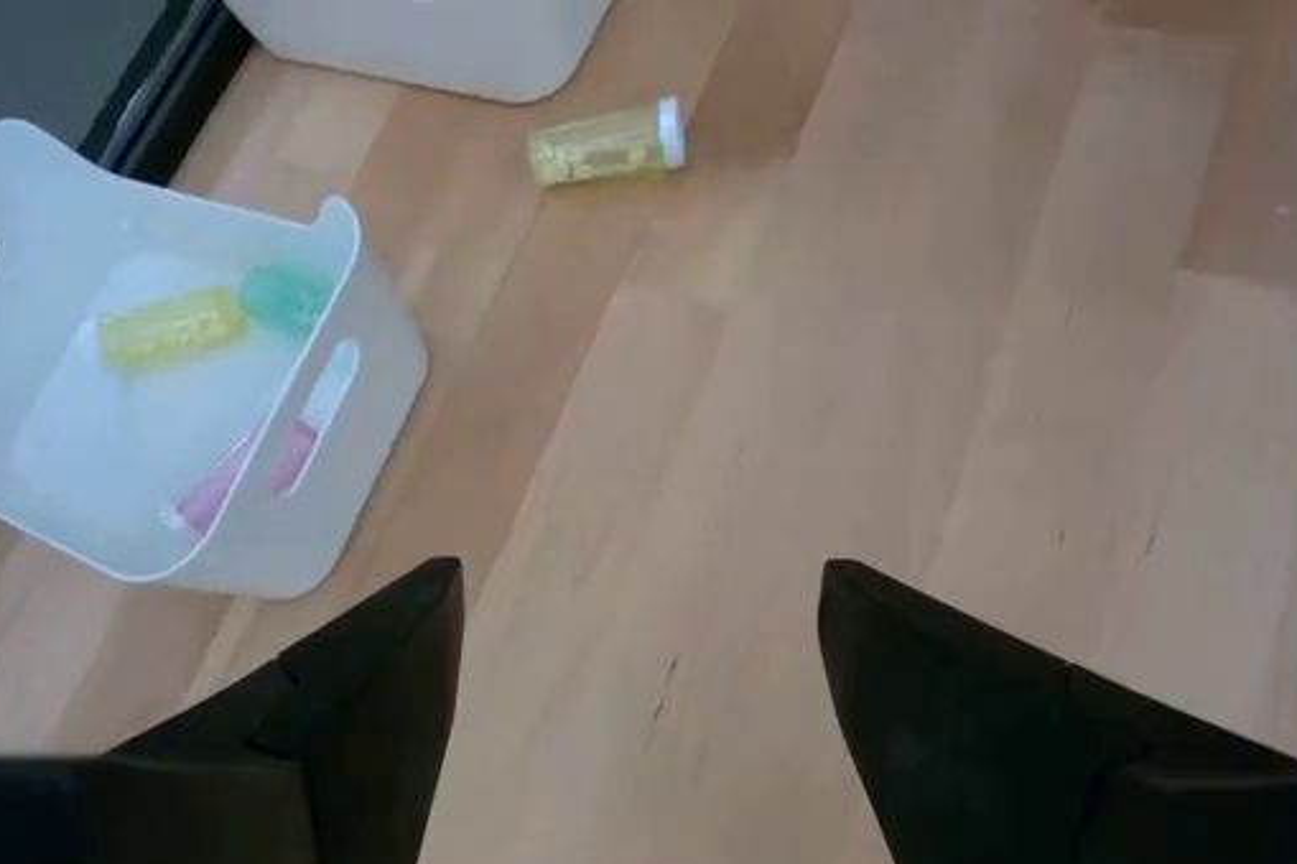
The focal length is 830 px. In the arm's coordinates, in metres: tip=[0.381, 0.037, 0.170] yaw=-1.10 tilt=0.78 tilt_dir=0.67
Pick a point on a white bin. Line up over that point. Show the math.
White bin: pixel (72, 447)
Going straight down, the gripper lands at: (702, 740)
Offset right in the picture ≈ -0.262 m
Offset up in the picture ≈ 0.127 m
Picture right, in the arm's axes = (cos(yaw), sin(yaw)) = (cos(-1.10), sin(-1.10)) = (0.454, -0.891)
Picture up, in the arm's axes = (-sin(yaw), cos(yaw)) = (0.891, 0.454)
Move = offset right × picture right + offset up × picture up = -0.262 × (0.454, -0.891) + 0.127 × (0.891, 0.454) = (-0.006, 0.291) m
Target = tip + move = (0.381, 0.037) + (-0.006, 0.291) = (0.375, 0.328) m
Distance to move = √((-0.006)² + 0.291²) = 0.291 m
Lined up already (within 0.02 m)? 0.291 ≥ 0.02, so no
